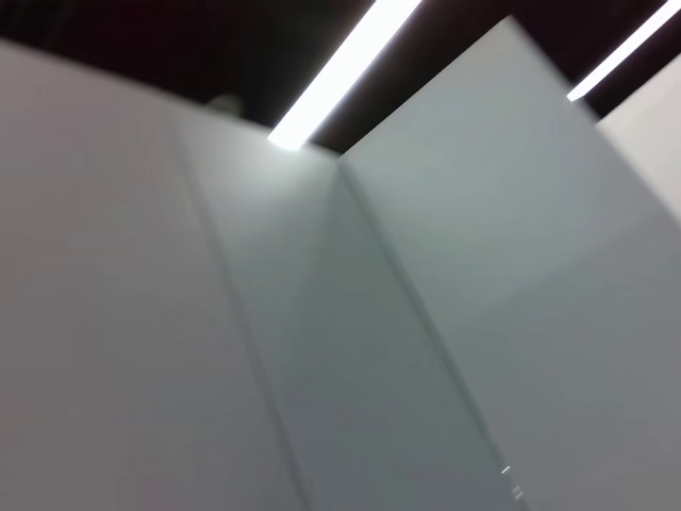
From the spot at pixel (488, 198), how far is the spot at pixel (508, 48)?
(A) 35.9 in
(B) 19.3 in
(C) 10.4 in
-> C
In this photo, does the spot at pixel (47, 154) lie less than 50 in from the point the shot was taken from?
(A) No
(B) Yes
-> B
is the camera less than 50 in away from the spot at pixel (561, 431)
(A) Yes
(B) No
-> A
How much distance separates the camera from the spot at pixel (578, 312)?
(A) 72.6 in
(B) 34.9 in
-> B
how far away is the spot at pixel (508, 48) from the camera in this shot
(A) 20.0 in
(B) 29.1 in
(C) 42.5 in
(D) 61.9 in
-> C
